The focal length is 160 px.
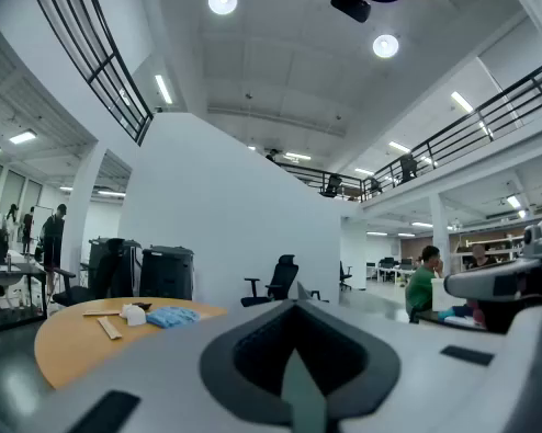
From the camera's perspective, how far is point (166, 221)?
2.398m

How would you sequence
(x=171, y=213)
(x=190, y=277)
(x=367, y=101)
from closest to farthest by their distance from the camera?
1. (x=190, y=277)
2. (x=171, y=213)
3. (x=367, y=101)

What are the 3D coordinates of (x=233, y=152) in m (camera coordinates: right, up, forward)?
(-0.669, 1.095, 2.790)

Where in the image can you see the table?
[78, 342]

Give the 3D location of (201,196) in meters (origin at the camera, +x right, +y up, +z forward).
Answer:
(-1.096, 0.309, 2.563)

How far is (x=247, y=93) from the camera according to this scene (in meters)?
4.040

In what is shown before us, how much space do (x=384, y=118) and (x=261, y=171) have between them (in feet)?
12.934

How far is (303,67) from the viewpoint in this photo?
11.700 feet

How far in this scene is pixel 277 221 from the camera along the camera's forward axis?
270.8 centimetres

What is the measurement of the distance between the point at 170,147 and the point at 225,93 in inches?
135.58

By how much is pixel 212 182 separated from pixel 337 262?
253.9cm

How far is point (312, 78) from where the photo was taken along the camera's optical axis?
384.3 cm

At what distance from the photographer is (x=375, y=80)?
10.981 feet

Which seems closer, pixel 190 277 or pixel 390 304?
pixel 190 277

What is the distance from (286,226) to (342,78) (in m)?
4.510

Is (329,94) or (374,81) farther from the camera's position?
(329,94)

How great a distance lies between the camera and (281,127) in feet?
19.260

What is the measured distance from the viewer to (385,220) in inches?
192.10
